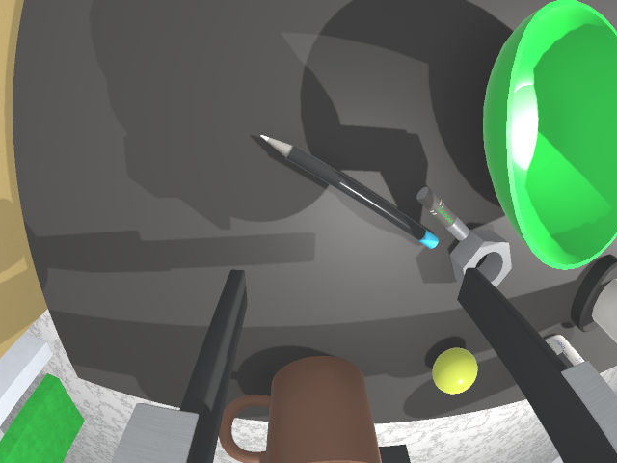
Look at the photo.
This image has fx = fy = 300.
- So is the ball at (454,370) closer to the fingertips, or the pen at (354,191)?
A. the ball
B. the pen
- B
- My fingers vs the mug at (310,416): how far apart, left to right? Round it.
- 2 cm left.
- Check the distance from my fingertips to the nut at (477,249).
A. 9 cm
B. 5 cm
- A
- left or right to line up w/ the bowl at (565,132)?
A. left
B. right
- B
